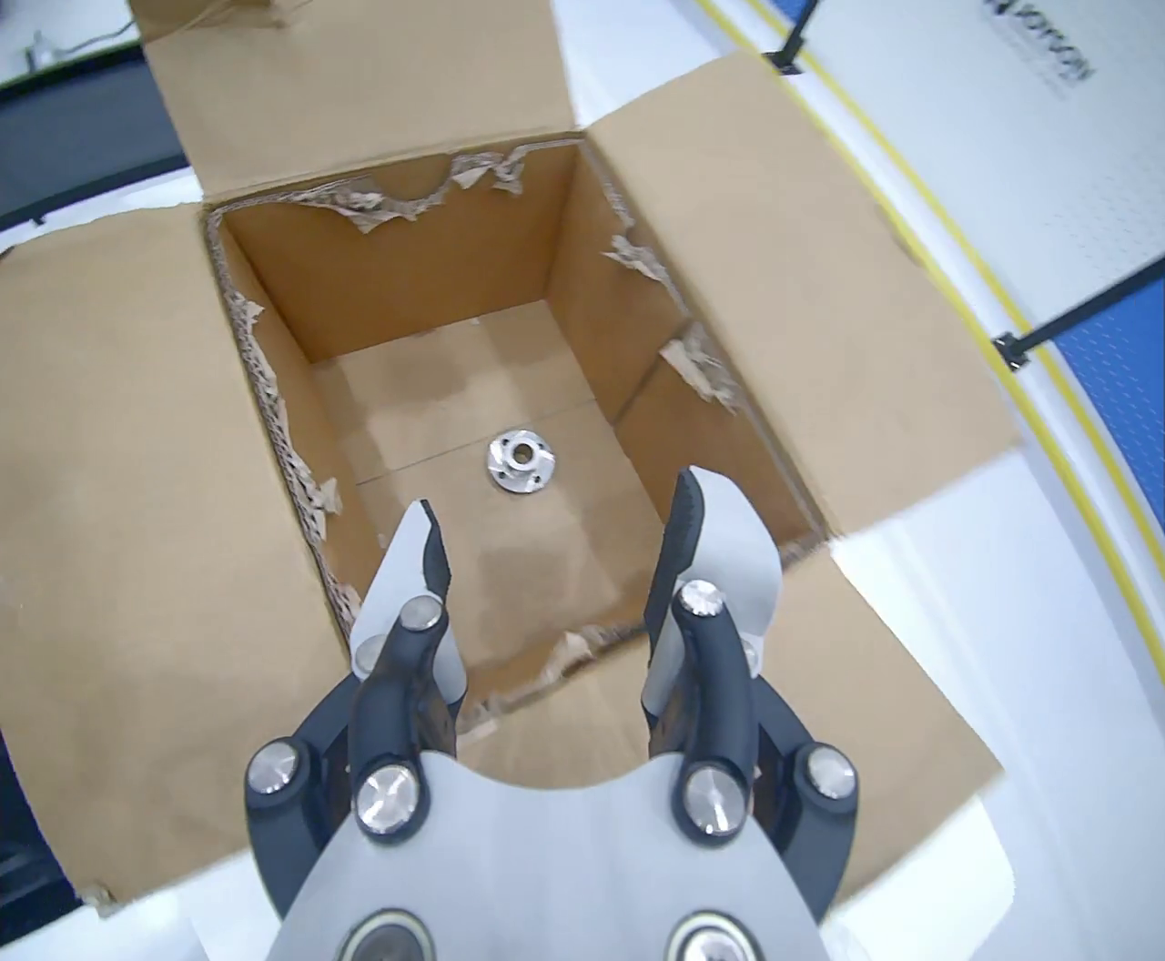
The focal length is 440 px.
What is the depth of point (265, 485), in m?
0.189
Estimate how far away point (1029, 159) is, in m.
1.216
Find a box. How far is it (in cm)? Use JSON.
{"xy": [410, 265], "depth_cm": 31.8}
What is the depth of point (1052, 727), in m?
1.098
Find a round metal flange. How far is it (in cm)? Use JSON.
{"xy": [520, 459], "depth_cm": 37.8}
